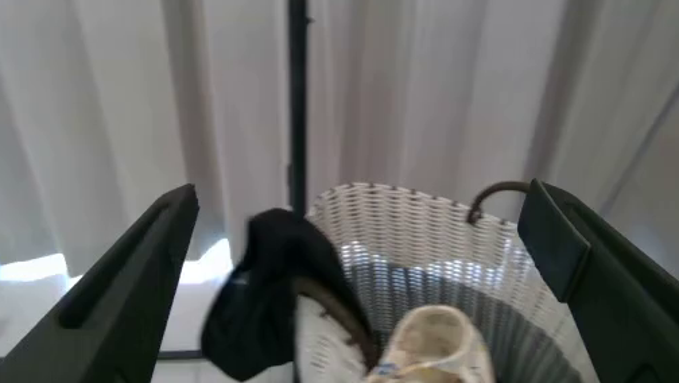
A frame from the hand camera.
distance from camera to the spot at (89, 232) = 102.2 centimeters.
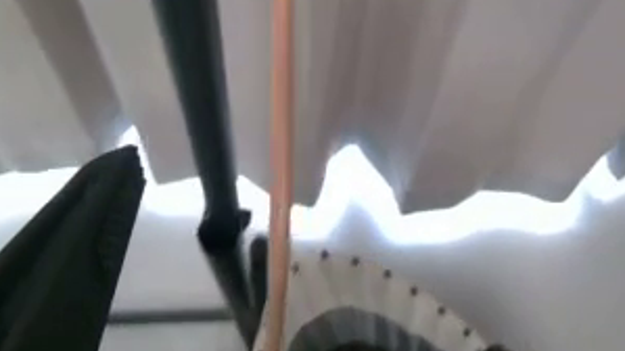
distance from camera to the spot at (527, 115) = 96.5 centimeters.
